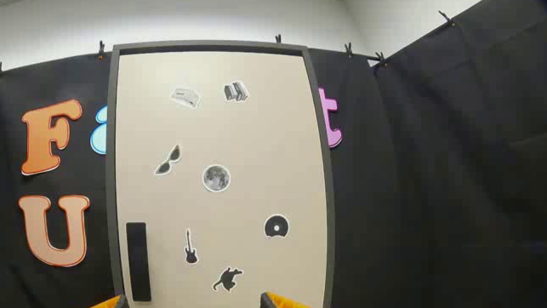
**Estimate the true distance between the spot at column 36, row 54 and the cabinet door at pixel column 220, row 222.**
Around 148.3cm, point to point.

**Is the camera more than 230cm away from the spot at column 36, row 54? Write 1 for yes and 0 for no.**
0

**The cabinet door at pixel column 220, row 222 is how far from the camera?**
39.3cm from the camera.

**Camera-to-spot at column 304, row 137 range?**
Roughly 46.3cm from the viewpoint.

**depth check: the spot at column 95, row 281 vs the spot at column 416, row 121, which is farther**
The spot at column 416, row 121 is the farther one.

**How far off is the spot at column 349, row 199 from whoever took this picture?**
The depth is 119.4cm.

